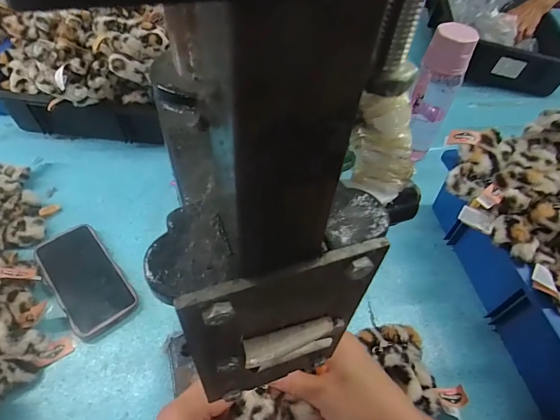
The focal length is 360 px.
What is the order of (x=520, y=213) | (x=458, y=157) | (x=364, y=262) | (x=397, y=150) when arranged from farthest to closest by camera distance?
(x=458, y=157) > (x=520, y=213) > (x=397, y=150) > (x=364, y=262)

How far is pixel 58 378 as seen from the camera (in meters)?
0.419

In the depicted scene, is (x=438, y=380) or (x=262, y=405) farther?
(x=438, y=380)

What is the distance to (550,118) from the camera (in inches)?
19.33

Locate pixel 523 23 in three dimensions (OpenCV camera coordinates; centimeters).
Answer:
(65.9, -50.6, 98.1)

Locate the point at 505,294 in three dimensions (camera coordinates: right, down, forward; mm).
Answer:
(285, 107, 457)

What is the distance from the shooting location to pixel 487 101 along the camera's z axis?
87.7 centimetres

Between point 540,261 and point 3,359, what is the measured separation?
61.2 cm

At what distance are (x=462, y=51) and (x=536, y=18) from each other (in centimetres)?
68.3

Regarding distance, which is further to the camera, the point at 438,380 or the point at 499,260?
the point at 499,260

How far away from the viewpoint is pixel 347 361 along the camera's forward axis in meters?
0.298

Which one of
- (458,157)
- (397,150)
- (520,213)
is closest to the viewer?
(397,150)

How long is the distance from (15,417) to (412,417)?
0.410m

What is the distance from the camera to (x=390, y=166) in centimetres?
21.1

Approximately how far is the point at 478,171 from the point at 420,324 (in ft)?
0.729

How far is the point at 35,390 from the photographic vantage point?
16.12 inches

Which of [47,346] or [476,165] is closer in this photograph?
[47,346]

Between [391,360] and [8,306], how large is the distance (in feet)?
1.508

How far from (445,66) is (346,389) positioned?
0.500m

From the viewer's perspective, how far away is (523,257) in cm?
41.9

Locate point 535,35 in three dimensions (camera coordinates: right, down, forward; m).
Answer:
(0.712, -0.488, 1.008)

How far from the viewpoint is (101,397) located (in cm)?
40.9

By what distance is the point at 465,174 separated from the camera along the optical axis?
0.497 m
